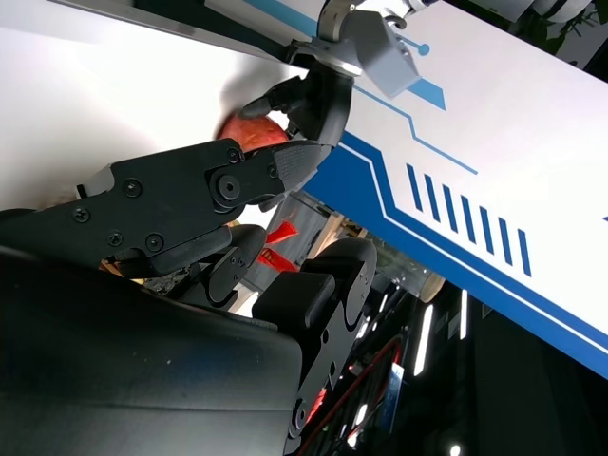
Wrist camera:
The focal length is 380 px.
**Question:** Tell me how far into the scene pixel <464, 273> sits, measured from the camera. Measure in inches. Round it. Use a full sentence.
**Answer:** The estimated depth of pixel <464, 273> from the camera is 40 inches.

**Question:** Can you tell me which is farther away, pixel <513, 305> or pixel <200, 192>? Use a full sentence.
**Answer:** Comparing pixel <200, 192> and pixel <513, 305>, the more distant object is pixel <513, 305>.

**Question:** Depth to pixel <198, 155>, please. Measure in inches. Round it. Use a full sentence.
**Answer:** The depth of pixel <198, 155> is 3 inches.

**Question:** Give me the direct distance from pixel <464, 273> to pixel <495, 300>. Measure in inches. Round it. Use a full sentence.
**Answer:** The actual distance between pixel <464, 273> and pixel <495, 300> is close to 5 inches.

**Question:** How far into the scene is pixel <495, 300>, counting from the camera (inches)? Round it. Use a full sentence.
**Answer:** From the viewpoint of this photo, pixel <495, 300> is 40 inches away.

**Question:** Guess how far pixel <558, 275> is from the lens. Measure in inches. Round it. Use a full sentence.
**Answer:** The estimated depth of pixel <558, 275> from the camera is 36 inches.

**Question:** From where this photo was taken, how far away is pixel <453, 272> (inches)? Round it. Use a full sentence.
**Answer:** In this image, the depth of pixel <453, 272> is roughly 40 inches.

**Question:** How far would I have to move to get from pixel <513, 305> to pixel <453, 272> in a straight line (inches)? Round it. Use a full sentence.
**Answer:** The 3D distance between pixel <513, 305> and pixel <453, 272> comes to 7 inches.

